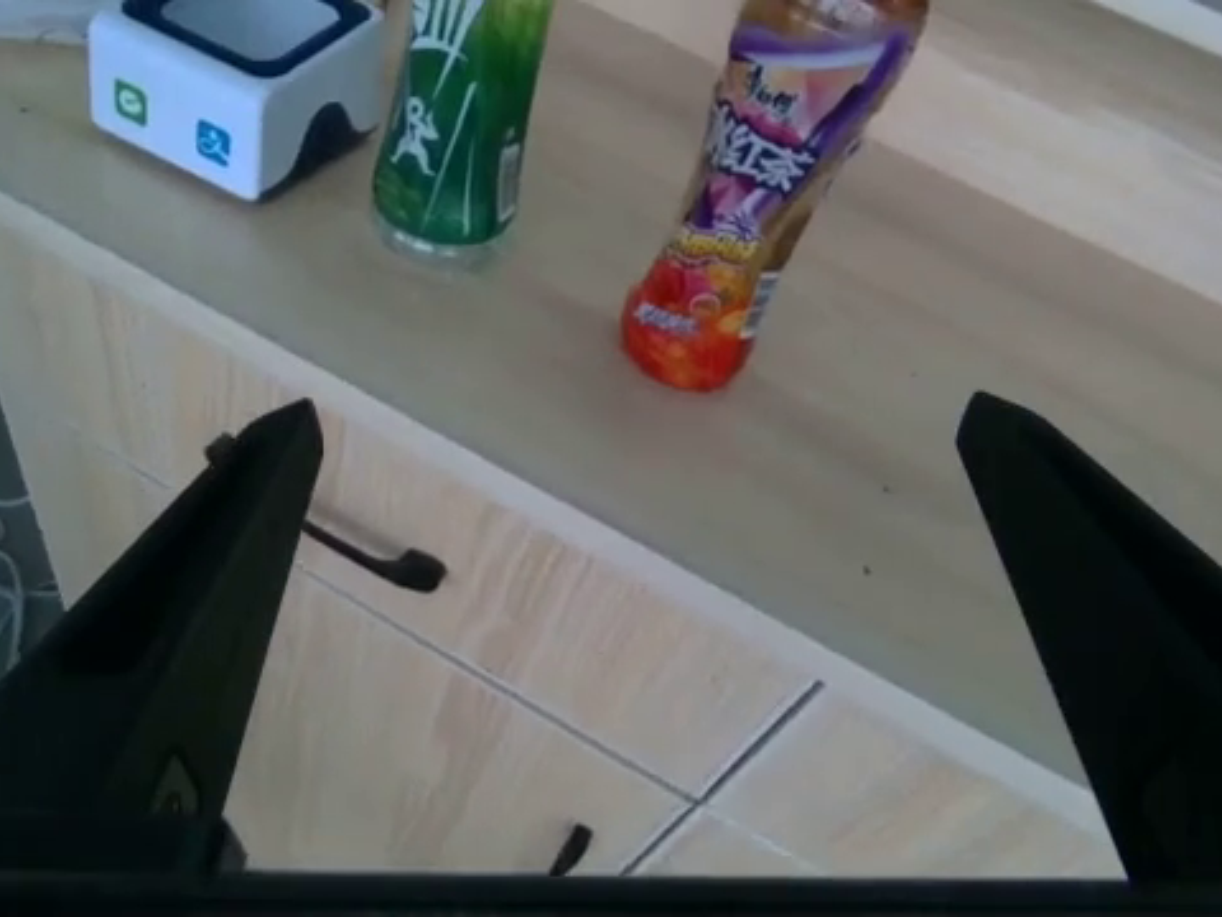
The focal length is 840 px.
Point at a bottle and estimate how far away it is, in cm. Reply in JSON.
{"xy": [467, 85], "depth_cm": 34.4}
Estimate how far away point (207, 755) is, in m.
0.083
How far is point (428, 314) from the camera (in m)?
0.384
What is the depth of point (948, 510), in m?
0.388
